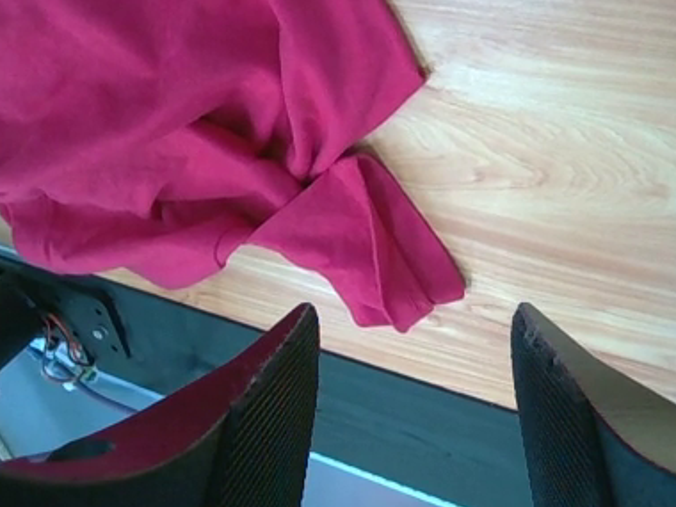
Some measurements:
The red cloth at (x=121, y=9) lies to the gripper's left.
From where the picture was taken, the red cloth is about 10.9in away.
